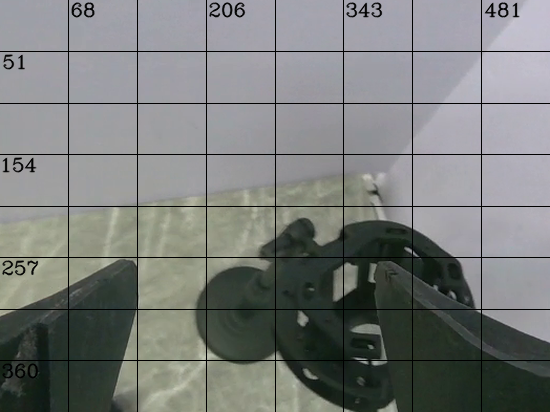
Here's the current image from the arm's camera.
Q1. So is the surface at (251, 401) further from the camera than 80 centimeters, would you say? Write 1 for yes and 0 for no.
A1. 0

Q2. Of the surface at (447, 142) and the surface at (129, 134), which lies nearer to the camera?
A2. surface at (129, 134)

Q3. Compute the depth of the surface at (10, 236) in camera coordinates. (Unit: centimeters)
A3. 51.4

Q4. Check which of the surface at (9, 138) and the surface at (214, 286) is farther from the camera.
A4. surface at (214, 286)

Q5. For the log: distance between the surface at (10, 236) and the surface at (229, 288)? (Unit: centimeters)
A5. 25.8

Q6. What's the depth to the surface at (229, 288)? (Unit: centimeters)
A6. 52.0

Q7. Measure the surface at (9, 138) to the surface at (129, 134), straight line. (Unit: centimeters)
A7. 10.3

